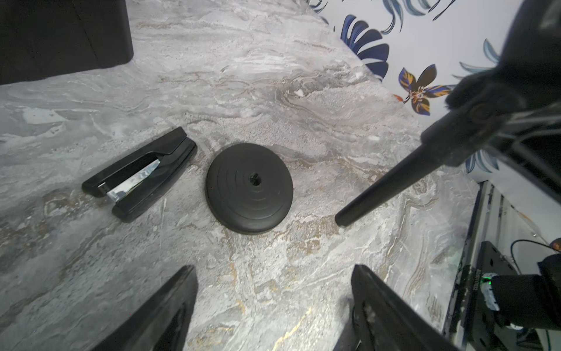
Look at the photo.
The breadth of the round black base disc at column 250, row 189 is about 11.0 cm.
From where the picture was taken, the round black base disc at column 250, row 189 is about 23.9 cm away.
The camera is separated from the black pole at column 386, row 190 by 14.2 cm.
The 3D distance between the round black base disc at column 250, row 189 and the black pole at column 386, row 190 comes to 14.8 cm.
